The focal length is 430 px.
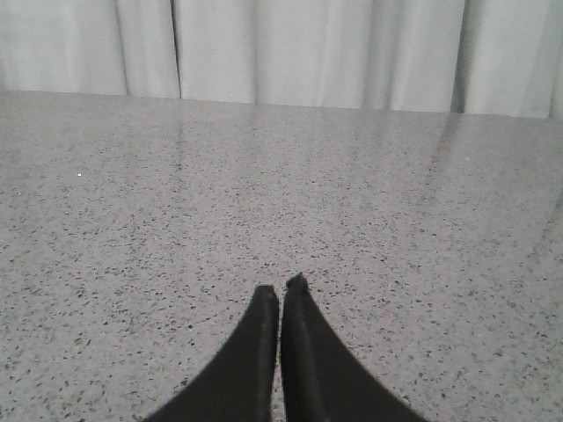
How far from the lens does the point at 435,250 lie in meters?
0.301

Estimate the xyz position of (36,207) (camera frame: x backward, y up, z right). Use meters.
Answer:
(-0.323, -0.010, -0.181)

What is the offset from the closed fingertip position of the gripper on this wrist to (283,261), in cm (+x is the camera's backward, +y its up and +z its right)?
(-16.1, -1.1, 0.1)

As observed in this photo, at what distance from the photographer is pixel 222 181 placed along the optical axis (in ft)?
1.255

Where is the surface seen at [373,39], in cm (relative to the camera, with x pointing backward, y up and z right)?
(-60.2, 21.3, 12.6)

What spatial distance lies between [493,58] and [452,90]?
2.58 inches

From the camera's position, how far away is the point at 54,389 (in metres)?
0.184

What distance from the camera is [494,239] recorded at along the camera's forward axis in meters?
0.320

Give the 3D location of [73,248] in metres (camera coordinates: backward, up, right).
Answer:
(-0.278, -0.035, -0.133)

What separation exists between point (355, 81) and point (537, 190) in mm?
288

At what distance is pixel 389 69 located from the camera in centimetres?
61.7

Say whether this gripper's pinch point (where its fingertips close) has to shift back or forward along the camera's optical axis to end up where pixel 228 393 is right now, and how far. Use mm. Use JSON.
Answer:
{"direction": "back", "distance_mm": 48}

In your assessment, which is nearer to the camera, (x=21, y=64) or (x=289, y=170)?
(x=289, y=170)

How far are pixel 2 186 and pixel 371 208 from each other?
0.971ft

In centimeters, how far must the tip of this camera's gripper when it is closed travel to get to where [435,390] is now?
11.9

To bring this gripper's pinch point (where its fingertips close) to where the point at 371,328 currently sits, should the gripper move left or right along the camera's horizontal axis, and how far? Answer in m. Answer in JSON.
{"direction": "right", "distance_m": 0.047}

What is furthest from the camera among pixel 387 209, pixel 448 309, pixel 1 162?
pixel 1 162

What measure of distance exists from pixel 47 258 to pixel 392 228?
234 mm

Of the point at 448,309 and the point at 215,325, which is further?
the point at 448,309

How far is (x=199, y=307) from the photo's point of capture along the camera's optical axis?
23.4cm

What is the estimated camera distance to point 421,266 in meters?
0.282

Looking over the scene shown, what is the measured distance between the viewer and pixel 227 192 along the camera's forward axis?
36.3cm

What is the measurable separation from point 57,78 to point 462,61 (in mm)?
556

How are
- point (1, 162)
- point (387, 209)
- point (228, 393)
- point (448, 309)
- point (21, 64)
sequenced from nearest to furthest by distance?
point (228, 393)
point (448, 309)
point (387, 209)
point (1, 162)
point (21, 64)

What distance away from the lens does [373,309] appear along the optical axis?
0.792 feet

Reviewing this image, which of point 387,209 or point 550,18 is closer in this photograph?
point 387,209

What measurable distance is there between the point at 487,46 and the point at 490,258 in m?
0.422
